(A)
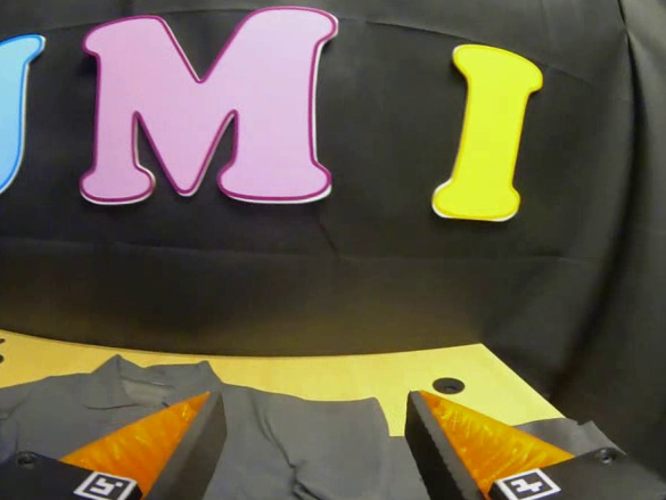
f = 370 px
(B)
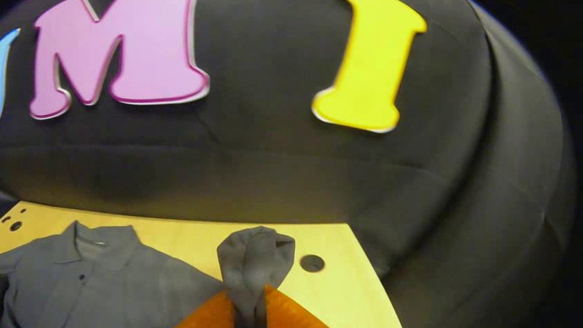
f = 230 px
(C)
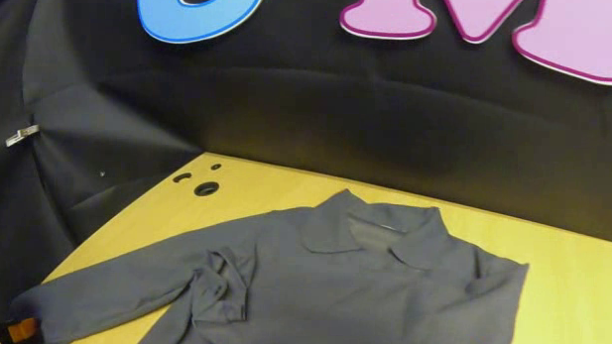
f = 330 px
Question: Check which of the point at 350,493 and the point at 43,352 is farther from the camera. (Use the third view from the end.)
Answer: the point at 43,352

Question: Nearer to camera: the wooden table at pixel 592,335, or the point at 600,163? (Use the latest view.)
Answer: the wooden table at pixel 592,335

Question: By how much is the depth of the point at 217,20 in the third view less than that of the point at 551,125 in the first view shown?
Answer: 4.7 inches

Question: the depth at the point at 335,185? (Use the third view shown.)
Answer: 24.9 inches

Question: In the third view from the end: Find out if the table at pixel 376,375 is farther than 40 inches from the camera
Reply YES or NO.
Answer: NO

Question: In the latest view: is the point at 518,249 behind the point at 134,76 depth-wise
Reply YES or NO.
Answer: NO

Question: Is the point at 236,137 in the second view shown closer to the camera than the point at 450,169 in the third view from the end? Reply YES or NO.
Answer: YES

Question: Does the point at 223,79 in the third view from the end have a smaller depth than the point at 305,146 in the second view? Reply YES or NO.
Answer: NO

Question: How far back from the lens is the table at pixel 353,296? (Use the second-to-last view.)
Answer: 13.0 inches

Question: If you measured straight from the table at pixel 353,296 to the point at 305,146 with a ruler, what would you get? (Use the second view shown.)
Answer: 12.8 inches

